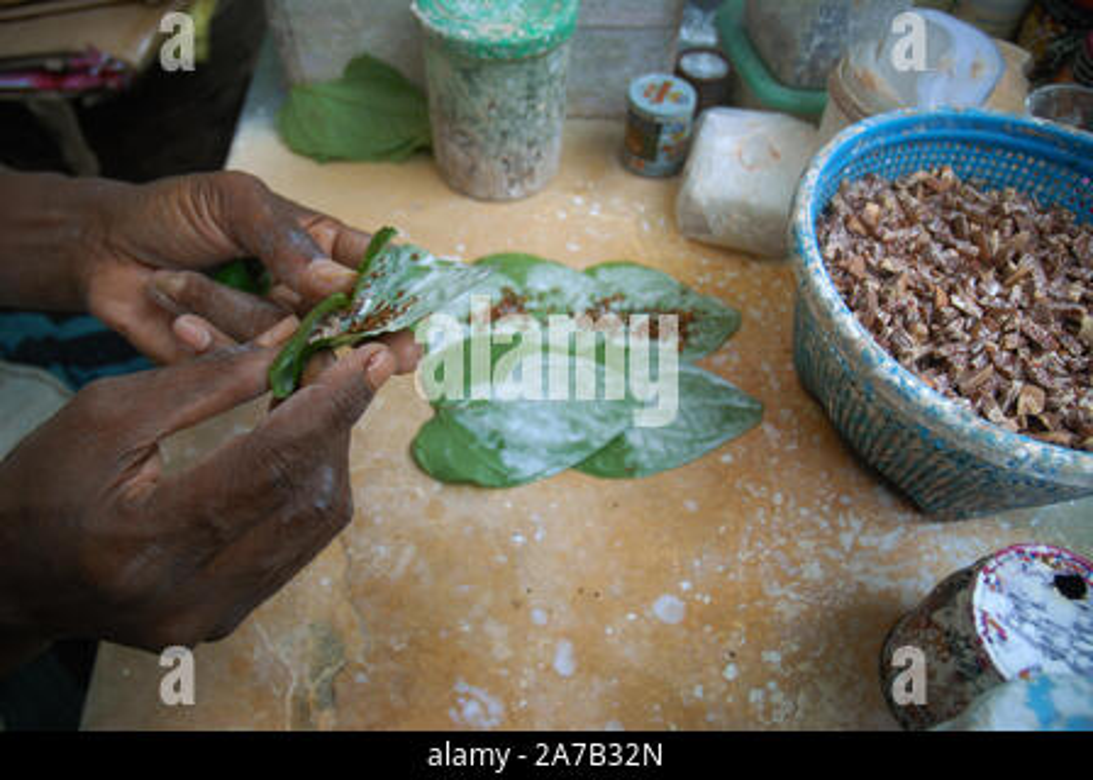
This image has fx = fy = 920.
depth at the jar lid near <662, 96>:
58.0cm
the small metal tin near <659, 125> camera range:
58.2cm
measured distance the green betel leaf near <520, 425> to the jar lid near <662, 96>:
24.5cm
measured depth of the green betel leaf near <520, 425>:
47.6cm
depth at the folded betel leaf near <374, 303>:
39.2cm
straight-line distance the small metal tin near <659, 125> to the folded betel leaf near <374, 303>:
27.2cm
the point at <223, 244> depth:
44.3cm
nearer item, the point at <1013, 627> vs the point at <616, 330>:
The point at <1013, 627>
